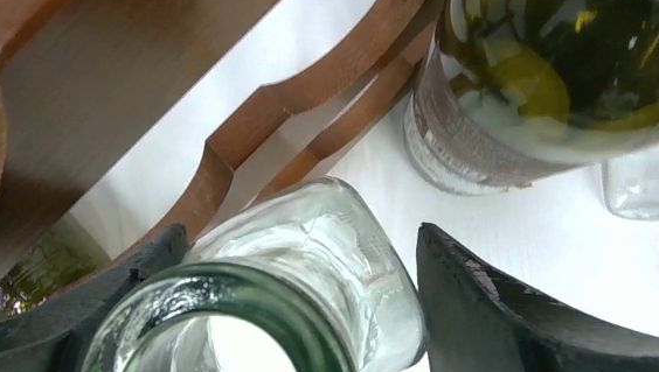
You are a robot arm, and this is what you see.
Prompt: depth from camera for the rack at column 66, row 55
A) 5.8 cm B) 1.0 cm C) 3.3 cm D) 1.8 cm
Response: A

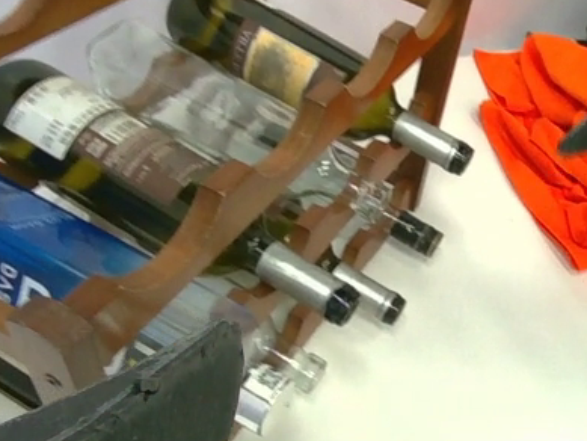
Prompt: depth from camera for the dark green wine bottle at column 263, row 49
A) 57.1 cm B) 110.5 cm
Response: A

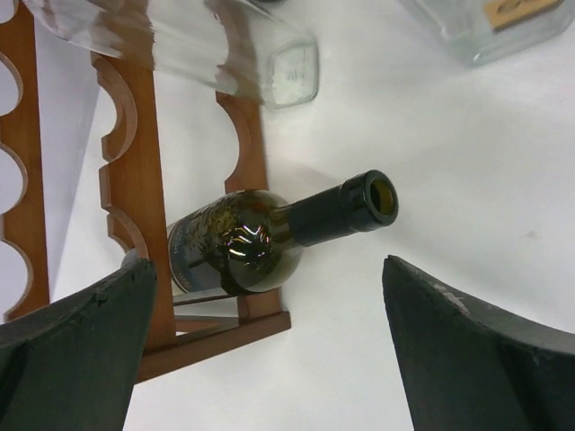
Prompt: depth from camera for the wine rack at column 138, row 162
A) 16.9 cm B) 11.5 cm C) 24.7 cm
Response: C

